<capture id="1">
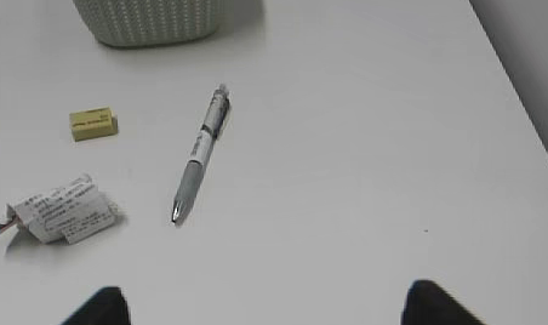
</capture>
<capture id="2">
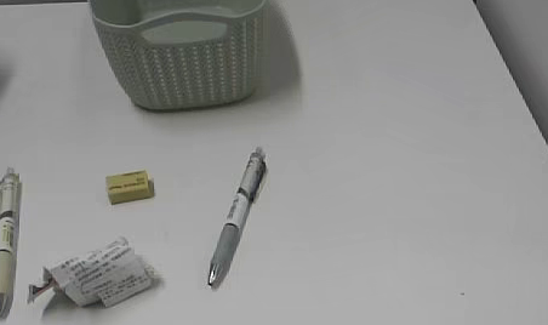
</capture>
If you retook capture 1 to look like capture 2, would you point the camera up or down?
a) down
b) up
b) up
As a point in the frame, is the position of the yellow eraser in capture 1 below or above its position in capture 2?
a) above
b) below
a) above
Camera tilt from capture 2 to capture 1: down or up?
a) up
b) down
b) down
